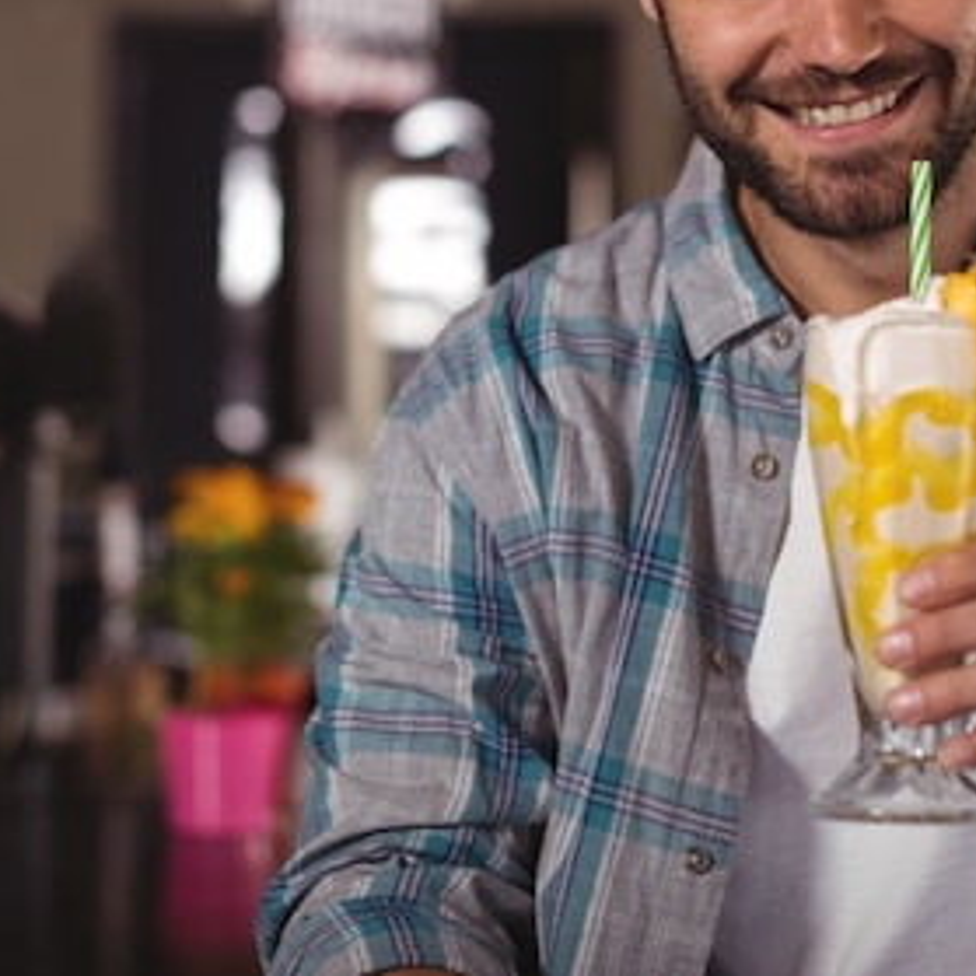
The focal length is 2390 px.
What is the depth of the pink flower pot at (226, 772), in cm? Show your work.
Endpoints: (157, 745), (291, 745)
True span ≈ 16.4 cm
Span in pixels = 291 - 157 = 134 px
Distance = focal length · true span / span in pixels = 2390 · 16.4 / 134 = 292.5 cm
